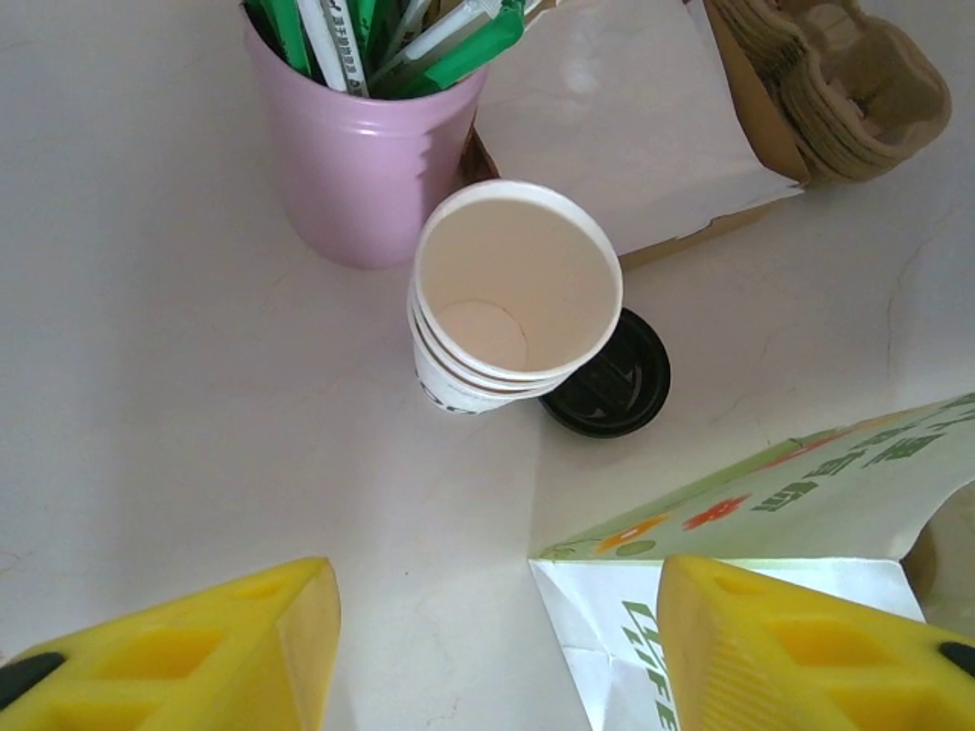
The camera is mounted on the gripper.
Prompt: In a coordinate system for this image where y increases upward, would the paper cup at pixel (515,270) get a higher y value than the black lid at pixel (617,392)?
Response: yes

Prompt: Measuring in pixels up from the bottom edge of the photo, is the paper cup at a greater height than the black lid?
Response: yes

